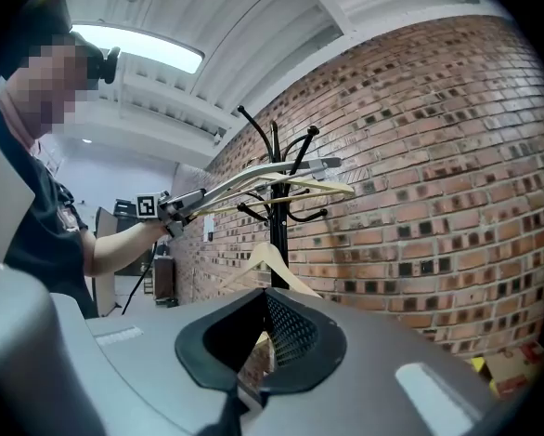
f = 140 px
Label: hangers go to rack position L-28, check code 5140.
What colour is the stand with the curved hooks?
Black
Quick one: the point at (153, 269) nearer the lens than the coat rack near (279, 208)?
nope
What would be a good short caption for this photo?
Hangers at a coat rack
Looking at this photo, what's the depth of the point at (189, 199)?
roughly 0.350 m
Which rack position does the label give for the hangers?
The label gives rack position L-28.
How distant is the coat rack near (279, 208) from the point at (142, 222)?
roughly 0.395 m
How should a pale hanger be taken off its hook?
Lift it up until it clears the hook, then move it away gently.
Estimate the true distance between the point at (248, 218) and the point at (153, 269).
roughly 2.994 m
